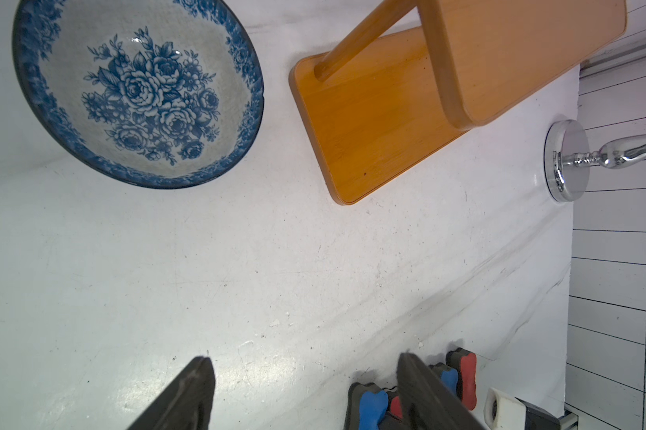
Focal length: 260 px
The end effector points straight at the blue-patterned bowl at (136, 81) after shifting 10.9 cm left and 8.3 cm up.
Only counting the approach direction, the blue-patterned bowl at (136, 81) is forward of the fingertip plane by 13.5 cm.
